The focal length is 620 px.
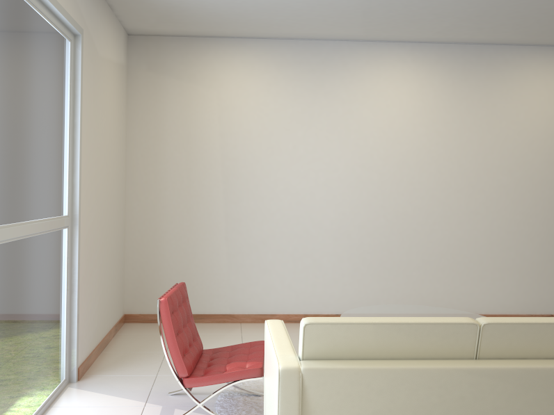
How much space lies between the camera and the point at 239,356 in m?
4.11

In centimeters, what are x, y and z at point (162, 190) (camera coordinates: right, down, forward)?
(-127, -19, 680)

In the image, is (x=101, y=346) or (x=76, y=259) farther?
(x=101, y=346)

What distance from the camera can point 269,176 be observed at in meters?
6.89

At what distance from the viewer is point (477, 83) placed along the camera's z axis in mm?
7040

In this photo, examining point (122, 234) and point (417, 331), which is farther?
point (122, 234)

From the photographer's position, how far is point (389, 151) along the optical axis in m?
6.99

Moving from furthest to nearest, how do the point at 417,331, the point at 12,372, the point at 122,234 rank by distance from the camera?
the point at 122,234 > the point at 12,372 > the point at 417,331

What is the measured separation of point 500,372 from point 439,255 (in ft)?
14.7

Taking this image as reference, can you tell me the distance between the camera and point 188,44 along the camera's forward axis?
678cm

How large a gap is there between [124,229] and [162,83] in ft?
5.50

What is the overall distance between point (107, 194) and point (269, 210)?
1899 millimetres

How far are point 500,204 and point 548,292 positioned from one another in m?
1.15

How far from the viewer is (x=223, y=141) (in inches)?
269

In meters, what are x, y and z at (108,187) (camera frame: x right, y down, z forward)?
(-1.60, -0.19, 5.81)

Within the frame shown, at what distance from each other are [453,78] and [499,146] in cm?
94

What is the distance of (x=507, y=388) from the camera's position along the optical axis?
107 inches

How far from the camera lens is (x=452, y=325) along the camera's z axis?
2716mm

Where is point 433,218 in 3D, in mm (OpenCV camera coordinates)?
(1782, 124, 7047)

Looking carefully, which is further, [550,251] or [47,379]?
[550,251]

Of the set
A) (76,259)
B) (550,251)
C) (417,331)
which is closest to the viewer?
(417,331)

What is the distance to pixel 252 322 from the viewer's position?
272 inches

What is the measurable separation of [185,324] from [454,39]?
182 inches
